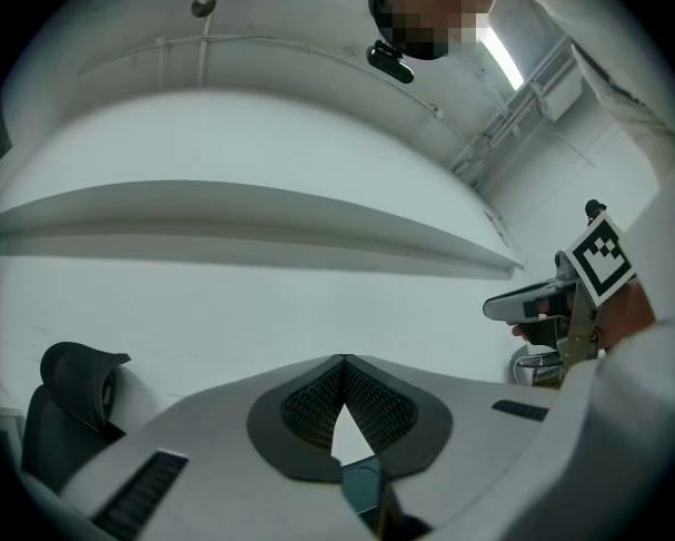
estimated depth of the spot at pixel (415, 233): 698 mm
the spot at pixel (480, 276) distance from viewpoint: 1046 mm
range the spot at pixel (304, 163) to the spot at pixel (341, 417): 800 mm
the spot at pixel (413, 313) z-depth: 608 mm
